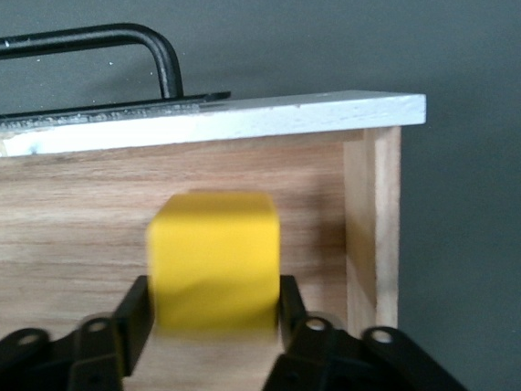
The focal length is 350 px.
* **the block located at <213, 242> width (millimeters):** 50
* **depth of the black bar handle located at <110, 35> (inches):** 5
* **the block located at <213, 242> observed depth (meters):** 0.13
